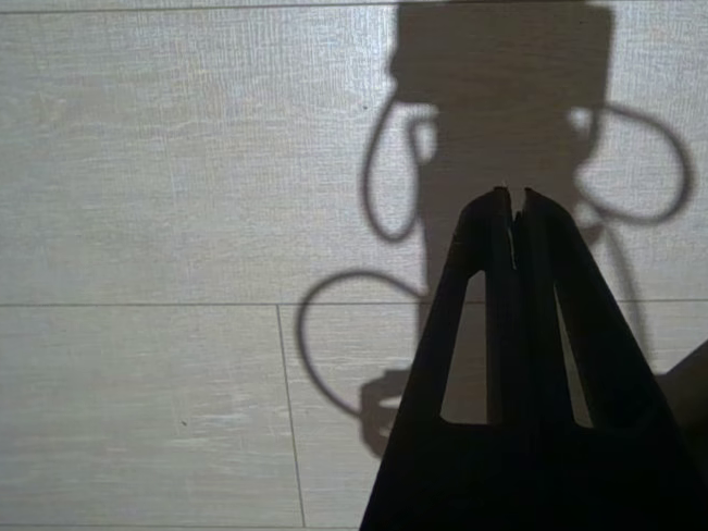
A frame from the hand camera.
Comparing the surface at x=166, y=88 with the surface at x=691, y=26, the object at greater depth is the surface at x=166, y=88.
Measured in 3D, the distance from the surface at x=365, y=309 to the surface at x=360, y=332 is 1.8cm.
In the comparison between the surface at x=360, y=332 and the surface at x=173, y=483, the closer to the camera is the surface at x=360, y=332.
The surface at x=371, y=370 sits 50.9cm from the camera.
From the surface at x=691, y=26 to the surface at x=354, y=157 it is 21.9cm.
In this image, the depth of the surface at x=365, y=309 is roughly 49.1cm.
